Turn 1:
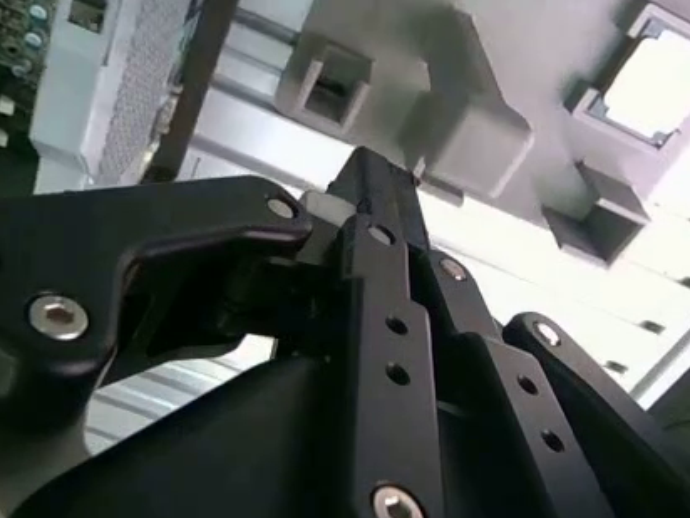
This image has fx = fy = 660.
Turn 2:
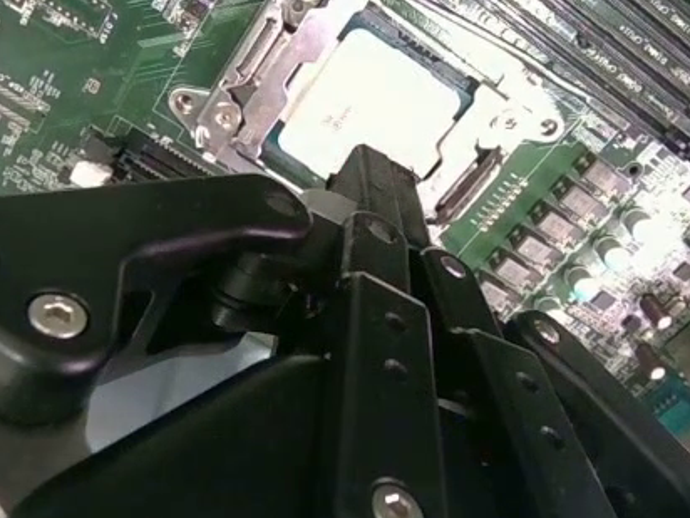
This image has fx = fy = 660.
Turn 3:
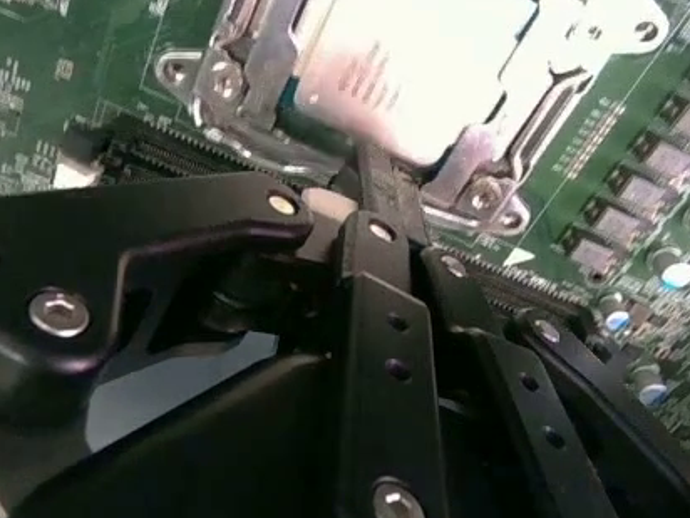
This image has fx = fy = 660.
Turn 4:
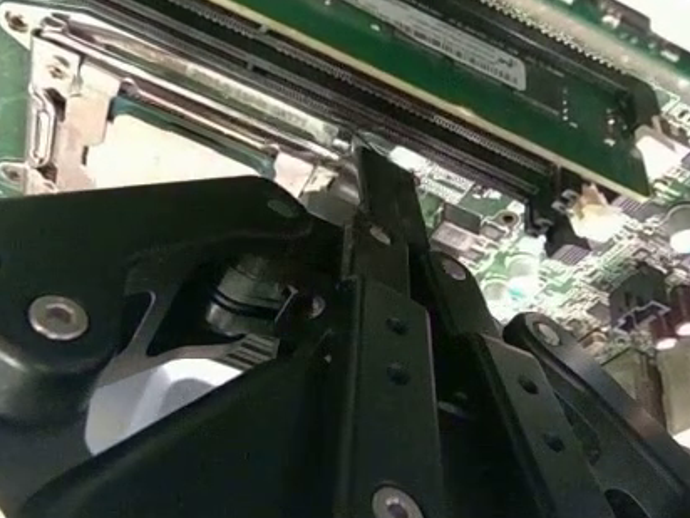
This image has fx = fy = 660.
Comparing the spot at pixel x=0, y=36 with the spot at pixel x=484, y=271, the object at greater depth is the spot at pixel x=484, y=271.
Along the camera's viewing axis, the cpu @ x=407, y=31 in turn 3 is 14.4cm out.
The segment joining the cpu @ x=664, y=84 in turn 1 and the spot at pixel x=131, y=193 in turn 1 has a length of 31.3cm.
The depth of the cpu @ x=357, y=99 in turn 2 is 18.9cm.
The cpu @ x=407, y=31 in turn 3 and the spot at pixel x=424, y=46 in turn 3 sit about 0.5cm from each other.
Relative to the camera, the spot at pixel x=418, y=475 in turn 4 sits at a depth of 6.9cm.
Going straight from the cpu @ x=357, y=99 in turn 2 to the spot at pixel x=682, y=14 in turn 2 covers 9.4cm.
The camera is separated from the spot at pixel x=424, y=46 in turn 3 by 14.6cm.
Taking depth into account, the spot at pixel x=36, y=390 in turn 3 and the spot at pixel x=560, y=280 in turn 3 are 15.6cm apart.
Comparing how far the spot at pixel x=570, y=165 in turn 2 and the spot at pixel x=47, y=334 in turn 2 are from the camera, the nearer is the spot at pixel x=47, y=334 in turn 2.
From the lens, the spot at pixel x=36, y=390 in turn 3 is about 6.6cm away.
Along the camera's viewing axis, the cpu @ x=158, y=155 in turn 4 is 16.5cm out.
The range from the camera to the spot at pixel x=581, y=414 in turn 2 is 10.6cm.
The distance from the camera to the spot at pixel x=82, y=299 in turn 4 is 7.4cm.
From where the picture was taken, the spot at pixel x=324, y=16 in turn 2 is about 17.9cm away.
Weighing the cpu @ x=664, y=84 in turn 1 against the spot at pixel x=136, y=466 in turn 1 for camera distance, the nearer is the spot at pixel x=136, y=466 in turn 1.
